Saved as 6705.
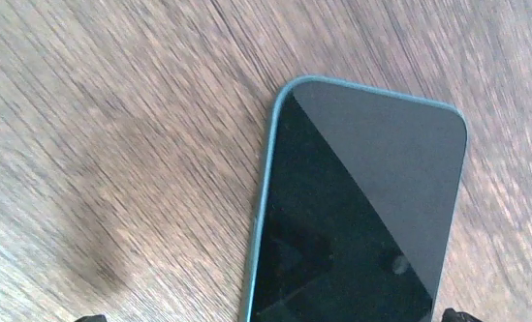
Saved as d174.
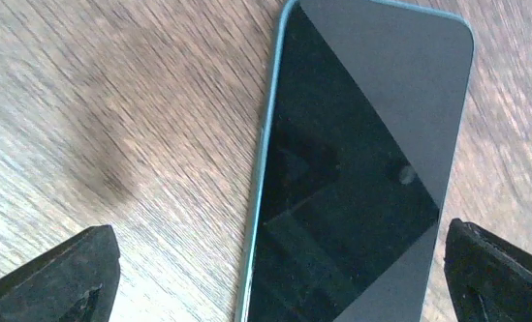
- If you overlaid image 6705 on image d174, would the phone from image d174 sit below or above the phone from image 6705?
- above
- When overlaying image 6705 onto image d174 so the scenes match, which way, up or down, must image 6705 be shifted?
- up
